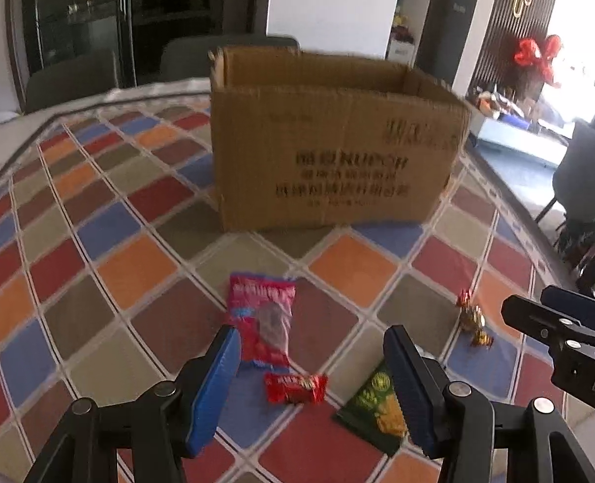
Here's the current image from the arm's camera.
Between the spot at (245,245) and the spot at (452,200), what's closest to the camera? the spot at (245,245)
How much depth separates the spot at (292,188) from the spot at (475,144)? 71.1 in
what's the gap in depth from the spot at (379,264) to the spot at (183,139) 5.7 in
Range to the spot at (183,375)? 3.2 in
